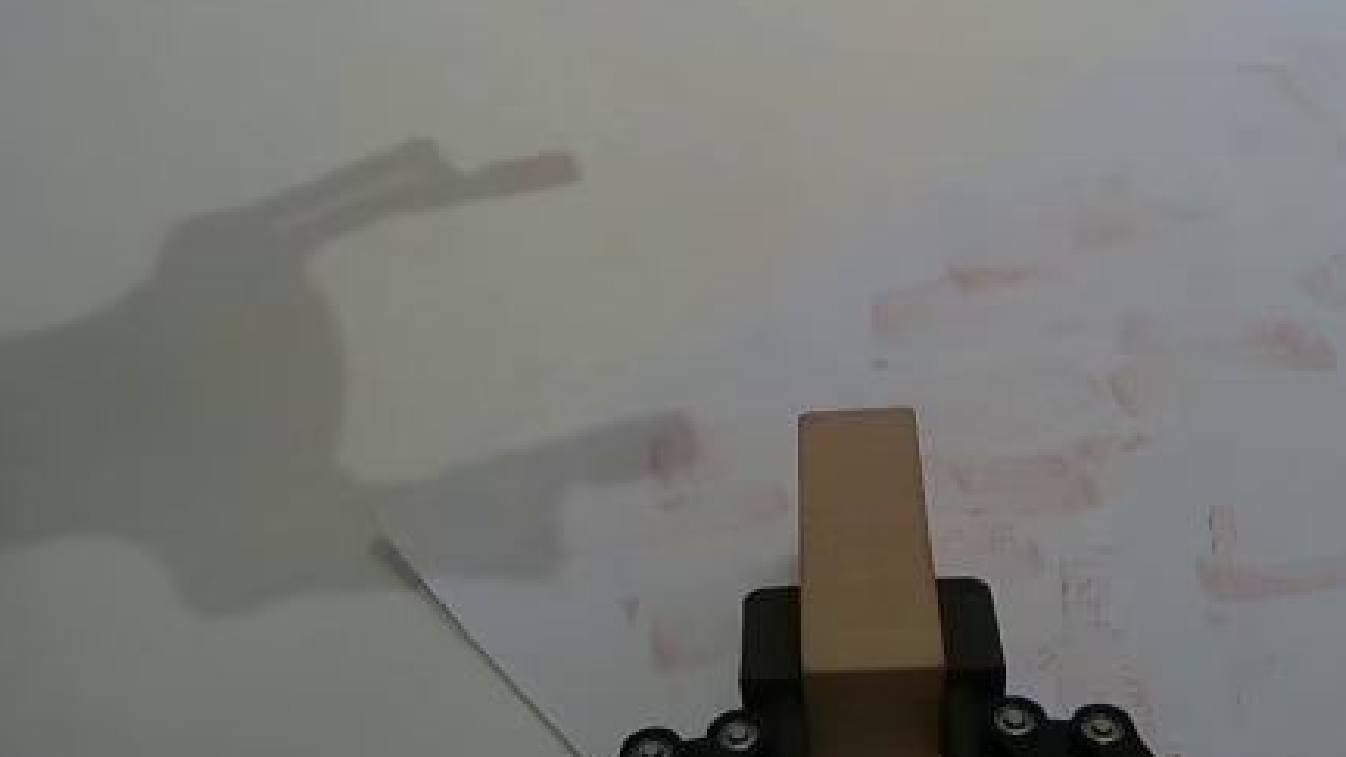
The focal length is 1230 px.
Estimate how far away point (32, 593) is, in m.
0.191
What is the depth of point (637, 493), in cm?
21.1
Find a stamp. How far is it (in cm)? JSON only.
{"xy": [864, 556], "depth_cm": 16.7}
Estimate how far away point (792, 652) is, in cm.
16.1
